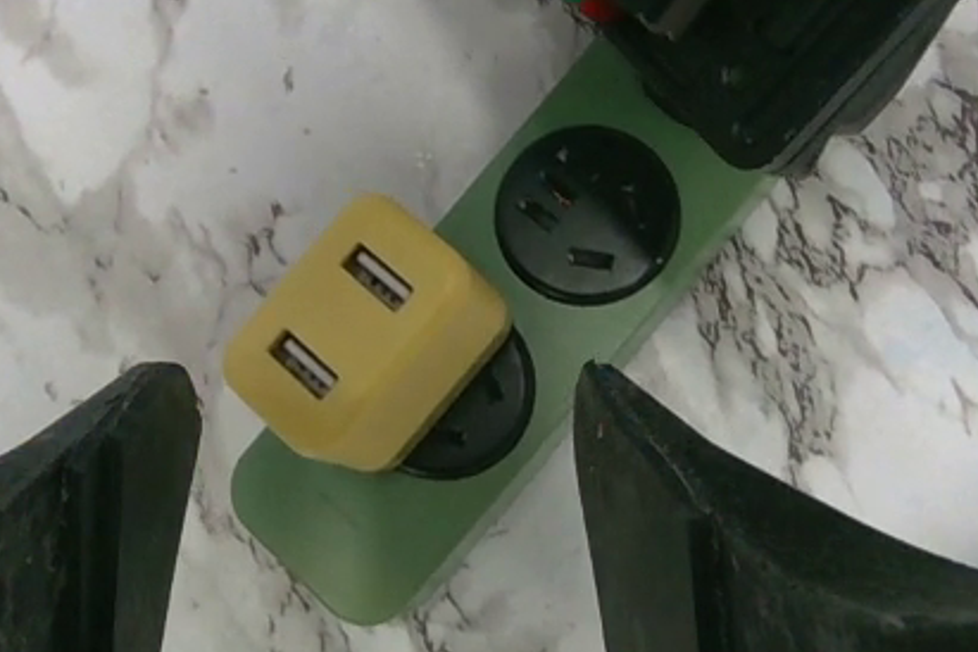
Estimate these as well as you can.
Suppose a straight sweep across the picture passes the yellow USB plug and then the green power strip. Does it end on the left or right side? right
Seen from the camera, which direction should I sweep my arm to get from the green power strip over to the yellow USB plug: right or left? left
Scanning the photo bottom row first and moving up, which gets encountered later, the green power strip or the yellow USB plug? the green power strip
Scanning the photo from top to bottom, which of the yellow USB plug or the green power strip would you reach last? the yellow USB plug
